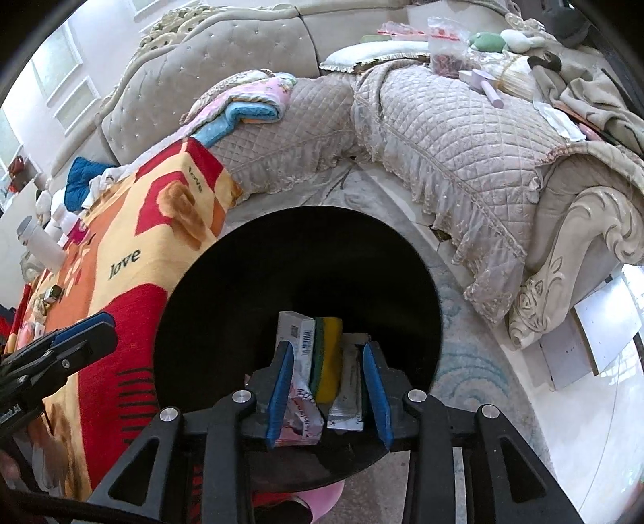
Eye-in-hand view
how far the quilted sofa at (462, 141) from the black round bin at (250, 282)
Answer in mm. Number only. 521
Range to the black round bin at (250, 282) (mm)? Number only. 229
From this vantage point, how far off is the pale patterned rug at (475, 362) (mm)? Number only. 503
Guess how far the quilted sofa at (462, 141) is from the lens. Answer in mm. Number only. 413
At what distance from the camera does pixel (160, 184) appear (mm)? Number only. 299
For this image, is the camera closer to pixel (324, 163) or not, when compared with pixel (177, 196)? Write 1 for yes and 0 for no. 0
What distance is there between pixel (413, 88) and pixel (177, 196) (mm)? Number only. 731
